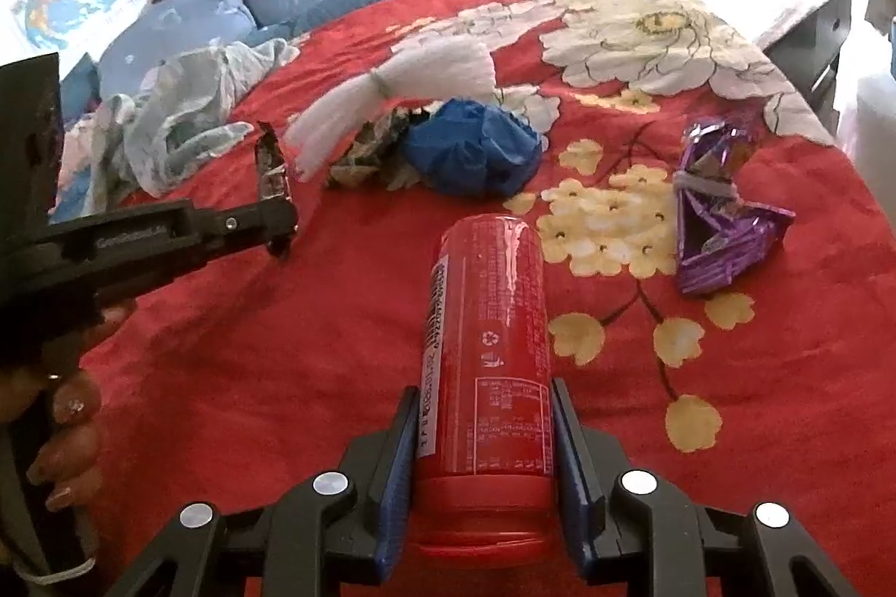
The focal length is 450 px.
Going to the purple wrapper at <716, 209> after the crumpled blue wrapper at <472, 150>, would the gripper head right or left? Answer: right
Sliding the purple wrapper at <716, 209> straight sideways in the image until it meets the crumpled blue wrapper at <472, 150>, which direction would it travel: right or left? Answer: left
